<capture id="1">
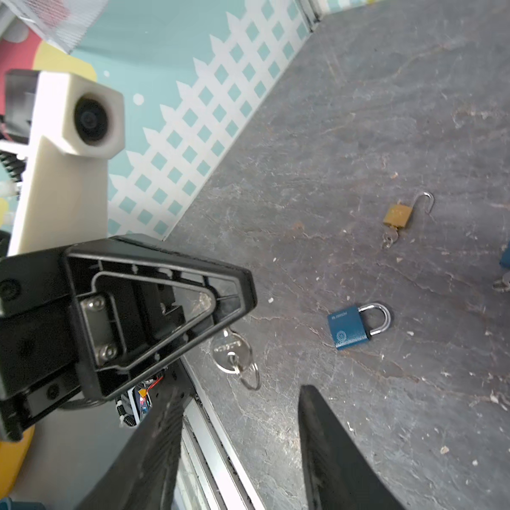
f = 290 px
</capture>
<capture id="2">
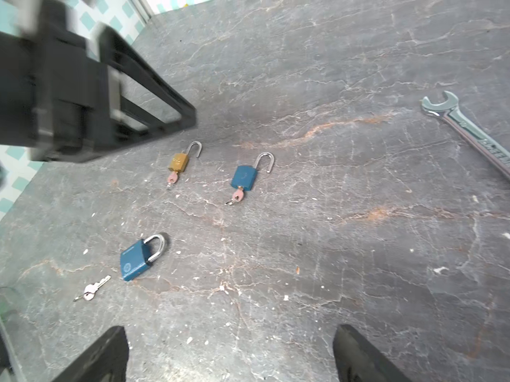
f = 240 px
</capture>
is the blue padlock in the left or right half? left
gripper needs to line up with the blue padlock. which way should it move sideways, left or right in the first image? right
